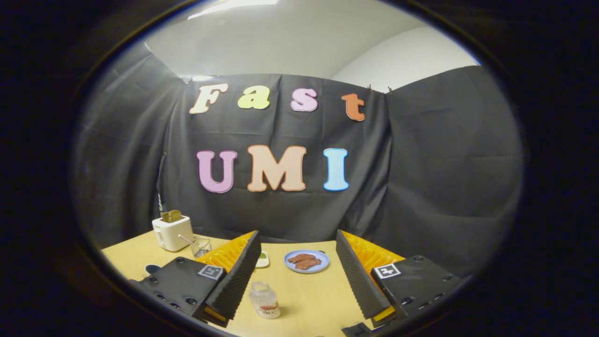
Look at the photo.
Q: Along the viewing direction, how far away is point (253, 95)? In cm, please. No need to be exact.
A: about 91 cm
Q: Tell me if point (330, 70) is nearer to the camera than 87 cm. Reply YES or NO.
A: NO
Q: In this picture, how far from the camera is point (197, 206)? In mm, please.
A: about 868 mm
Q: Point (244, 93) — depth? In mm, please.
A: about 913 mm
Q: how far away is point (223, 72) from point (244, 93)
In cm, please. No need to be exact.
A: about 45 cm
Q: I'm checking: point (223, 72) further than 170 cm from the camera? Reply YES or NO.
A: NO
